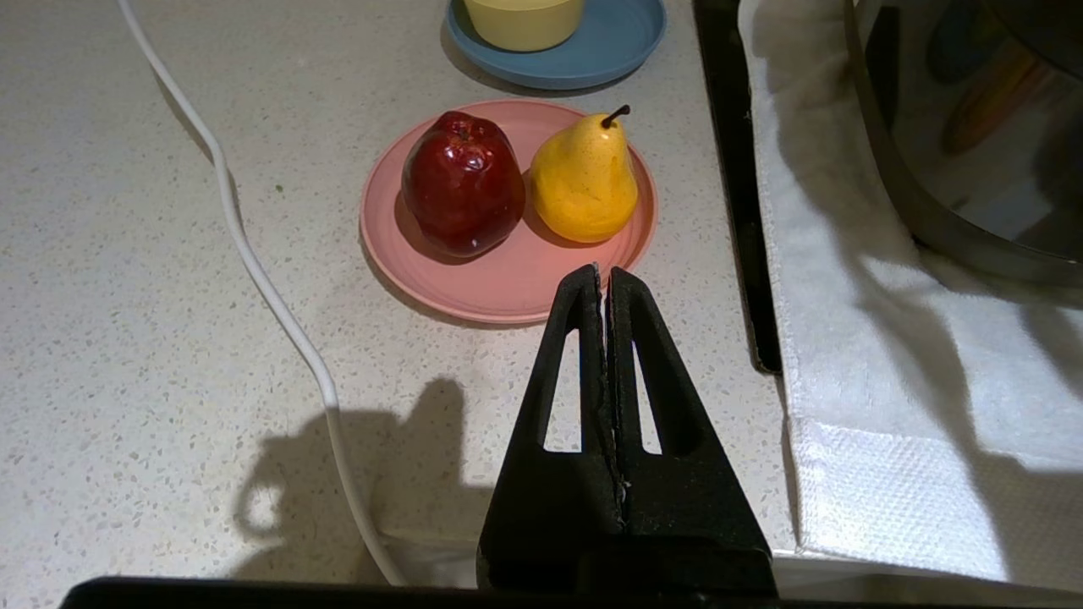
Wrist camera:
Tell me if the apple would slide into a 3.5 cm opening without touching the sides. Yes or no?
no
From this photo, how wide is the yellow pear? Answer in a sentence.
The true width of the yellow pear is 6.3 cm.
